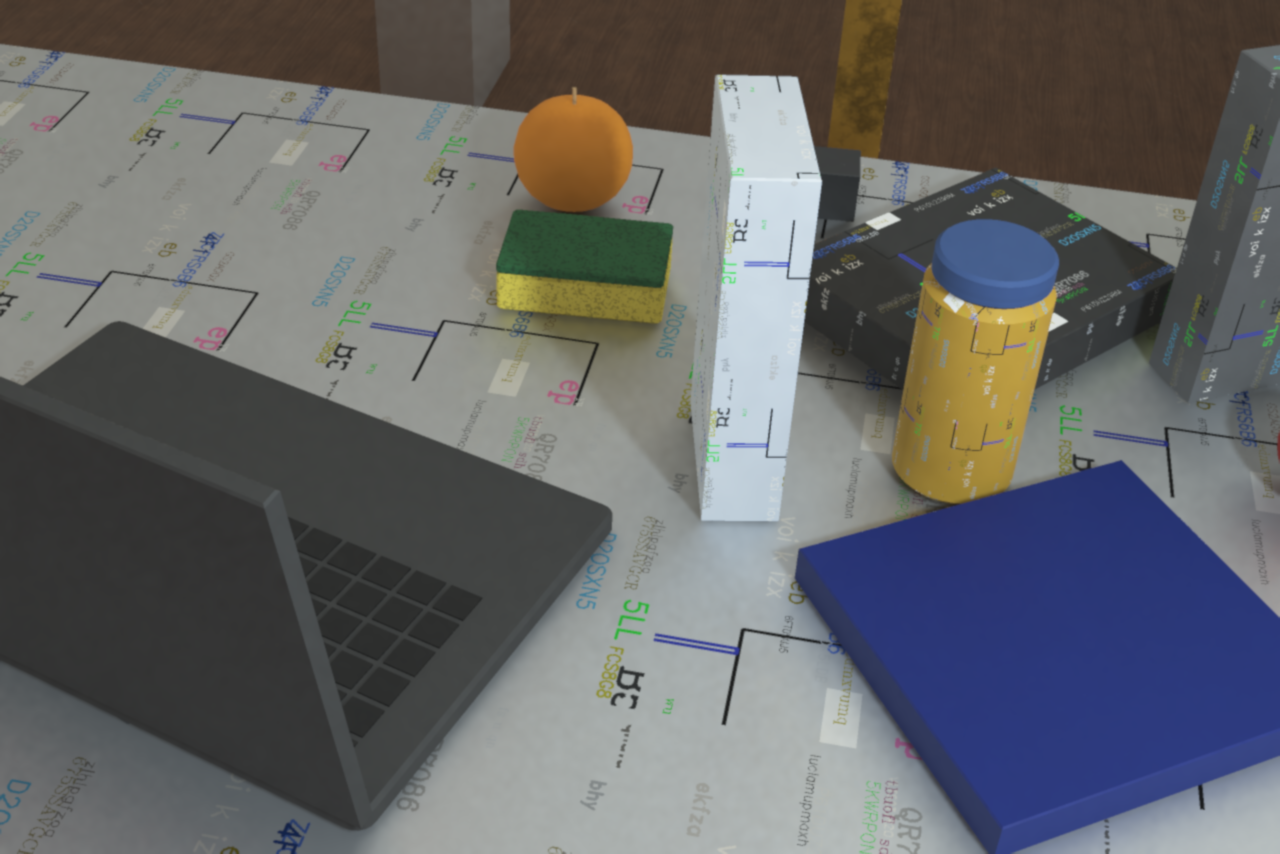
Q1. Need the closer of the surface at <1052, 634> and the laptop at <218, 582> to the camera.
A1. The laptop at <218, 582>

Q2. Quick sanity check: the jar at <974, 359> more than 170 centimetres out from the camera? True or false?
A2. False

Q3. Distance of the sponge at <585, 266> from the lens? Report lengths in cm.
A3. ~90.2 centimetres

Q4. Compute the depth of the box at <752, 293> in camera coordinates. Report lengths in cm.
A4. ~70.4 centimetres

